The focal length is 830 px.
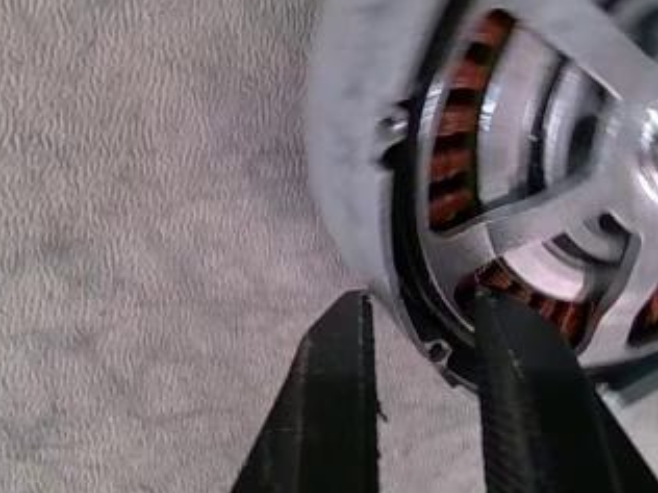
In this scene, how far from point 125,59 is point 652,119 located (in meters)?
0.067

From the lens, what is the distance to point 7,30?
0.316ft

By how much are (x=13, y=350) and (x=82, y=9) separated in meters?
0.048

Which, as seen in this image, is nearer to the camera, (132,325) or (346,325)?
(346,325)

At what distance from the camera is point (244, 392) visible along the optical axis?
0.439 feet

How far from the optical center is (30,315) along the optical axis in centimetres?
11.3

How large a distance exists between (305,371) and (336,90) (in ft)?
0.126

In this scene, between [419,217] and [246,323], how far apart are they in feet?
0.136

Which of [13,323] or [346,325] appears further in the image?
[13,323]

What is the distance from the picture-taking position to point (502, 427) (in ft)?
0.266

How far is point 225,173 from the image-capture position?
117mm

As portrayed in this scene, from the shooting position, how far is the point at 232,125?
0.373 ft

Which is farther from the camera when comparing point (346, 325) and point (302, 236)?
point (302, 236)

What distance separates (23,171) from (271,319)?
0.147 feet

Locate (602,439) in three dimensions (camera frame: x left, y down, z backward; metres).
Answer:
(-0.025, 0.017, -0.075)

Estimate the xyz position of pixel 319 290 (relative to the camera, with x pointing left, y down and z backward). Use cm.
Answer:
(0.2, 0.7, -13.1)

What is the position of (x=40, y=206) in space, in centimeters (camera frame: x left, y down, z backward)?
(3.8, -0.5, -10.8)

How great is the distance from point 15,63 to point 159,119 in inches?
0.77

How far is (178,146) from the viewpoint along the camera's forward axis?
4.42 inches

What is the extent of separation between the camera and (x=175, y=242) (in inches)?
4.65

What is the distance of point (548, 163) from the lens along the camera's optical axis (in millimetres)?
102
